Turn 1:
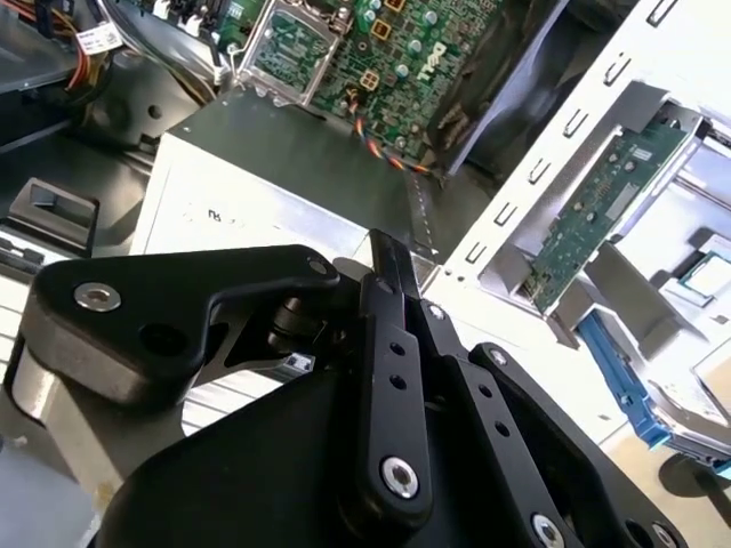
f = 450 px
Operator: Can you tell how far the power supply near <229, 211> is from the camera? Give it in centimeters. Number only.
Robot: 21.5
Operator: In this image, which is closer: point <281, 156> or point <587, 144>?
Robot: point <281, 156>
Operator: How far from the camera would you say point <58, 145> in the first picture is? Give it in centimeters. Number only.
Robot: 32.9
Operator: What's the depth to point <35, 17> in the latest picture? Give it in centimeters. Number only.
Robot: 28.6
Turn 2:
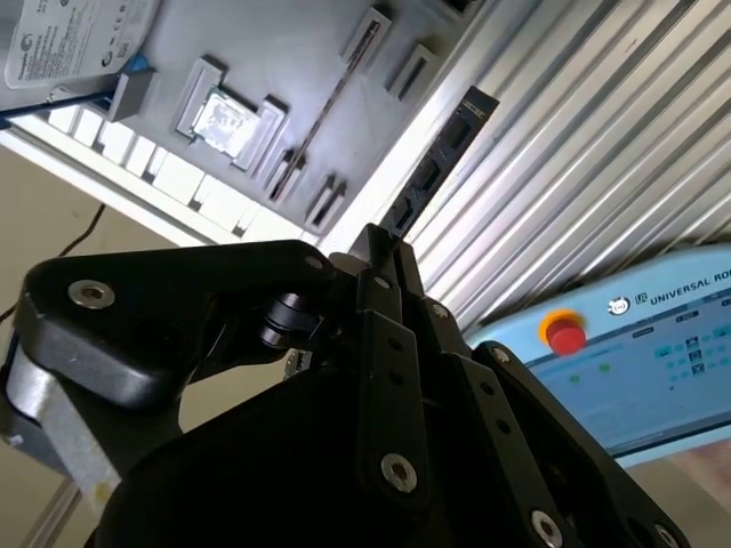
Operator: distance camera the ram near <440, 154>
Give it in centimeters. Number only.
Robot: 14.3
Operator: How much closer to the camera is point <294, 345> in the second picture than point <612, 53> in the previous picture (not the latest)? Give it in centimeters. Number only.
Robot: 5.7
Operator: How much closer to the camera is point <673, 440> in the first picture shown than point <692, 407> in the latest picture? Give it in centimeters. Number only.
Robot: 12.2
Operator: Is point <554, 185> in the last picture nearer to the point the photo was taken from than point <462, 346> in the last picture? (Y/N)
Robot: N
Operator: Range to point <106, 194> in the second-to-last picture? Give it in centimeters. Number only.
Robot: 31.5
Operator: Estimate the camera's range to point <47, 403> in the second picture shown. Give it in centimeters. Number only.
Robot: 7.0
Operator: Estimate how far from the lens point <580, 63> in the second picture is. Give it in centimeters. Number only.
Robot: 30.4
